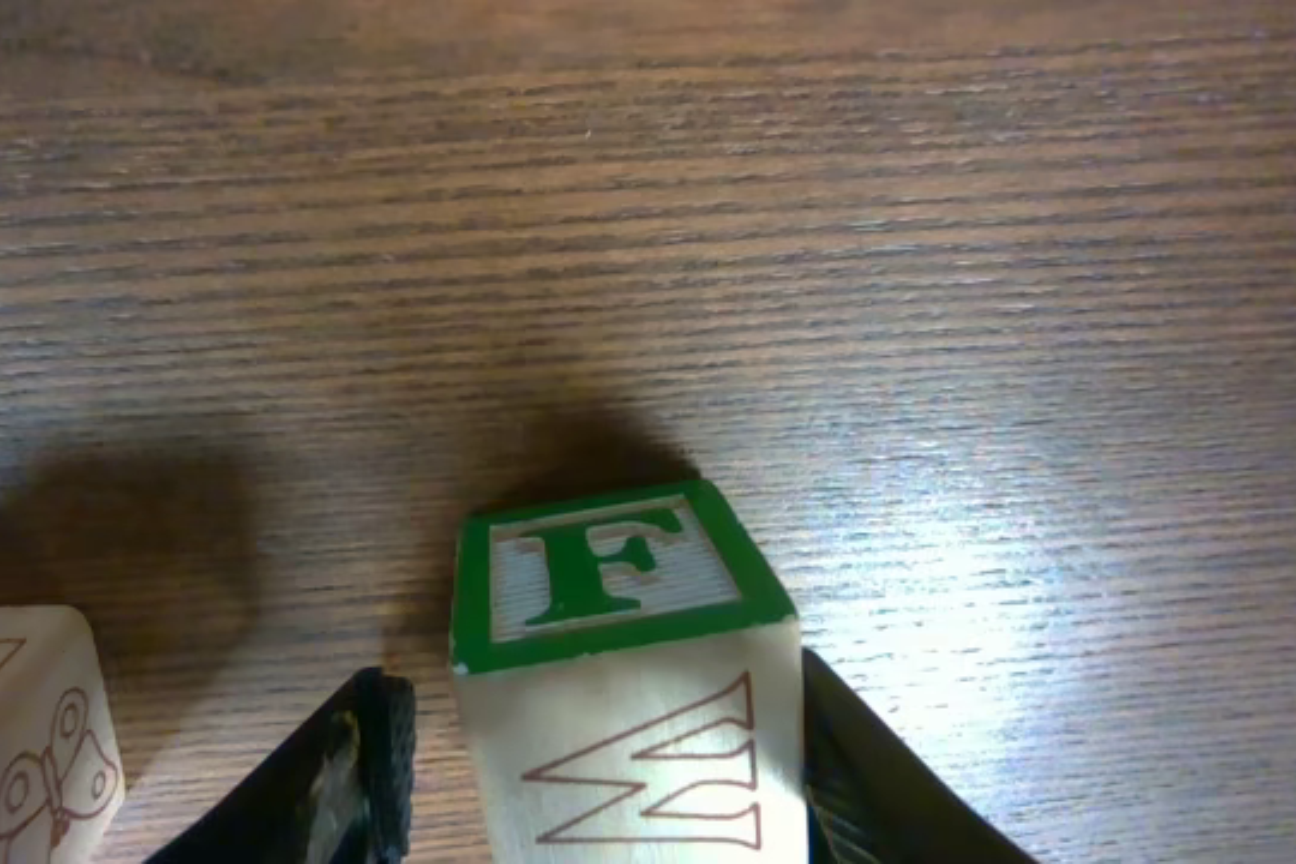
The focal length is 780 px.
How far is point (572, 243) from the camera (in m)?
0.083
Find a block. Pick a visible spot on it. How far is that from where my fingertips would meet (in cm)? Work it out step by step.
Where the fingertips would meet: pixel (557, 709), depth ~ 9.5 cm
Block: pixel (625, 622), depth ~ 6.7 cm
Forward = object depth - fingertip depth = 6.7 - 9.5 = -2.8 cm
Right of the fingertips ~ 0.6 cm
Down from the fingertips ~ -1.7 cm
Total distance = sqrt(forward**2 + right**2 + down**2) = sqrt((-2.8)**2 + 0.6**2 + (-1.7)**2) = 3.3 cm
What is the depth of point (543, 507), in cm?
9.1
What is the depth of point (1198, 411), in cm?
9.6
